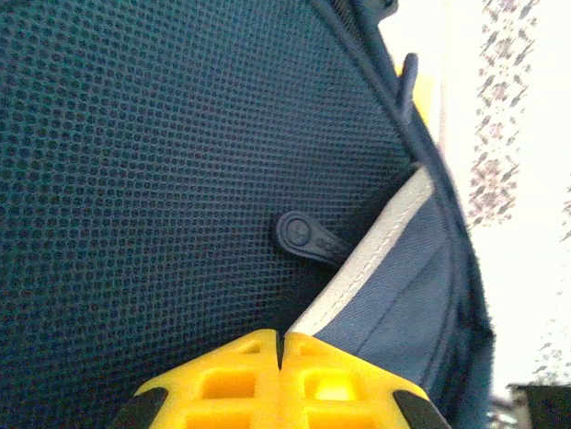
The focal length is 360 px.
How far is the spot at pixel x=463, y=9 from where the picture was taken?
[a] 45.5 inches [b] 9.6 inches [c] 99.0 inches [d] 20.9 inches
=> [d] 20.9 inches
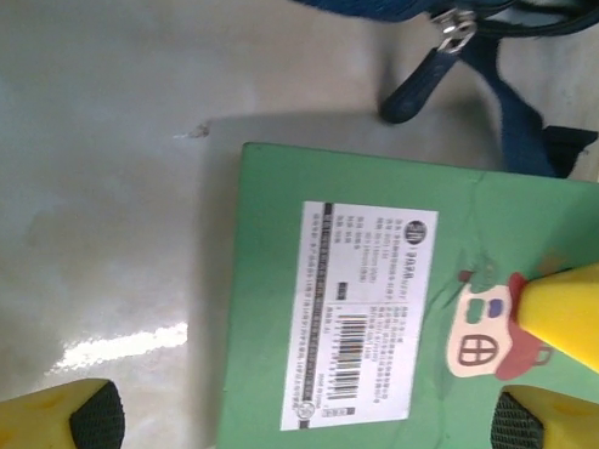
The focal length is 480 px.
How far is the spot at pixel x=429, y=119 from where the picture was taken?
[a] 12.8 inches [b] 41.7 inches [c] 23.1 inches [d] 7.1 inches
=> [d] 7.1 inches
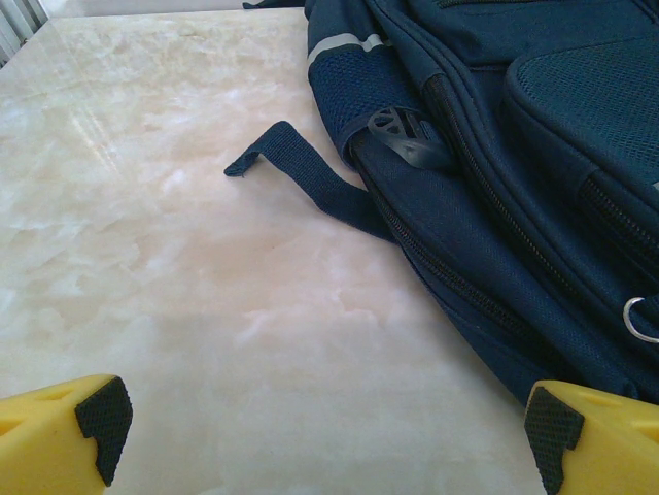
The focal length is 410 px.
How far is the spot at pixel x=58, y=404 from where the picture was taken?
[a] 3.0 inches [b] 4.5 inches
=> [a] 3.0 inches
